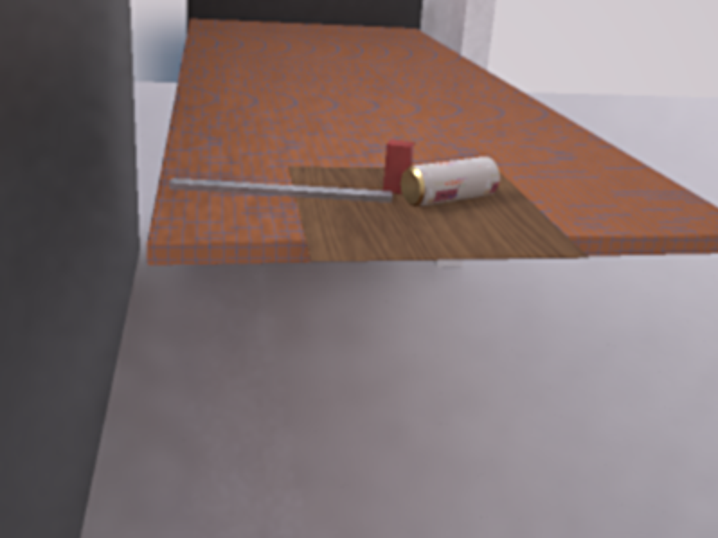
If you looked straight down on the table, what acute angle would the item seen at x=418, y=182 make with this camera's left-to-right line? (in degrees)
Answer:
31
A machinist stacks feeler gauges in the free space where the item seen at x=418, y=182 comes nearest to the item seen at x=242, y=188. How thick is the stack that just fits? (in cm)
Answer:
1.4
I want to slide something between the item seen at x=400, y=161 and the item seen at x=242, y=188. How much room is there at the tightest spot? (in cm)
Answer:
1.8
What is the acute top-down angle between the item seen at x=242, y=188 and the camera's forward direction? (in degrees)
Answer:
88
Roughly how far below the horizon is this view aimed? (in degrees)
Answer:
26
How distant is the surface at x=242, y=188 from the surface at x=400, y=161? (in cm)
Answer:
21.5
